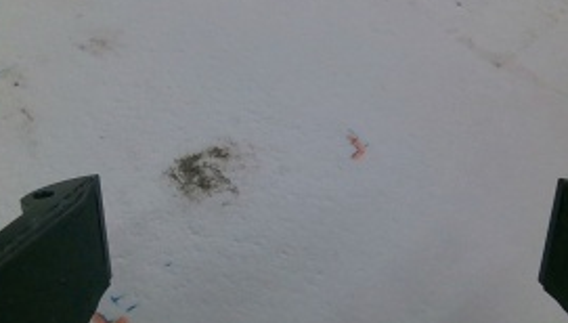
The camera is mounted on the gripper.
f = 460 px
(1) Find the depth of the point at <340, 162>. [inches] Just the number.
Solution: 6.4
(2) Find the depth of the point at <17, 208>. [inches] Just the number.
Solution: 5.3
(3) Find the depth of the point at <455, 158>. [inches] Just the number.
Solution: 6.8
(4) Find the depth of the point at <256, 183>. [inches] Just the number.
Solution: 6.0
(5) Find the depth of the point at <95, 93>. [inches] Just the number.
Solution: 6.5
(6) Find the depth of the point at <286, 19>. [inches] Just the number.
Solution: 8.2
